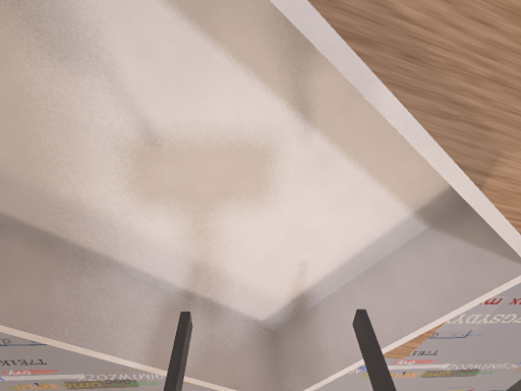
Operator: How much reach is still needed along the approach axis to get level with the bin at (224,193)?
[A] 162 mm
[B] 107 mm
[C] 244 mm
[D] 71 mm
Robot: [D]
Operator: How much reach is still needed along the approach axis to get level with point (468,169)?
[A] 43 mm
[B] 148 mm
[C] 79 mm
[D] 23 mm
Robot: [C]
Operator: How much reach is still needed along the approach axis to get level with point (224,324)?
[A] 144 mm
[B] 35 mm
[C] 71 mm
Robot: [C]
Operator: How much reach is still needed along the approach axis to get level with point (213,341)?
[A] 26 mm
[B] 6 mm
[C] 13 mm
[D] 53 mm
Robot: [D]
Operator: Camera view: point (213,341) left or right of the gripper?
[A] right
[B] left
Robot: [B]
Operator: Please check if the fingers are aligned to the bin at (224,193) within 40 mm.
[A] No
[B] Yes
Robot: [B]
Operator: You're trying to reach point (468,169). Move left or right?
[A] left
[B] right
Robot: [B]
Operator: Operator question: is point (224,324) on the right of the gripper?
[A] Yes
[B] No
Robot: [B]
